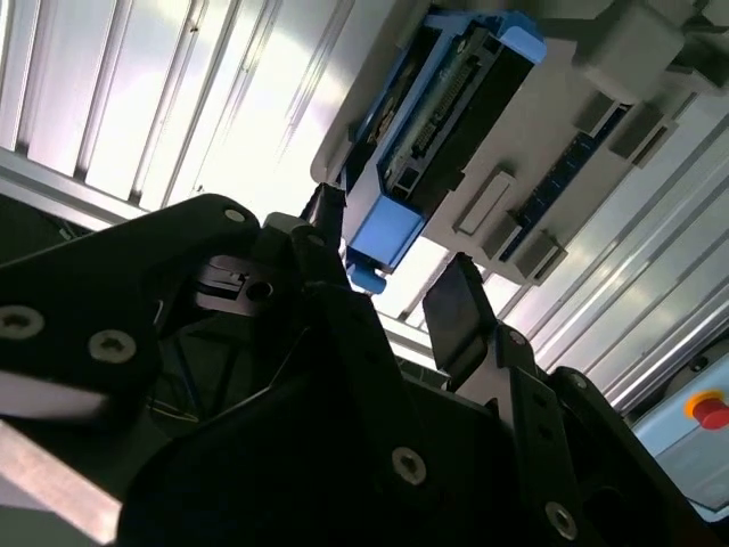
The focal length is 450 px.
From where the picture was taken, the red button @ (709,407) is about 16.1 in away.
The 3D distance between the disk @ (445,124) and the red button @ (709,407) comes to 16.3 in.
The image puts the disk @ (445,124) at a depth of 6.6 in.
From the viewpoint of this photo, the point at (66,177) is 12.9 in away.
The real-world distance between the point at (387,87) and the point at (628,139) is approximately 6.9 in.
